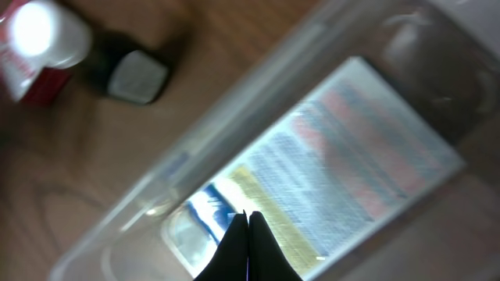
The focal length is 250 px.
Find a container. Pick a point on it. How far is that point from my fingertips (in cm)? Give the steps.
Where the fingertips would meet: pixel (247, 232), depth ≈ 9.5 cm
Container: pixel (360, 102), depth ≈ 17.4 cm
Forward = object depth − fingertip depth = 17.4 − 9.5 = 7.9 cm
Right of the fingertips ≈ 7.8 cm
Down from the fingertips ≈ -6.0 cm
Distance = √(forward² + right² + down²) = √(7.9² + 7.8² + (-6.0)²) = 12.6 cm
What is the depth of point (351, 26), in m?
0.210
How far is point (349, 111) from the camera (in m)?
0.175
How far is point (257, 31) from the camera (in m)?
0.223
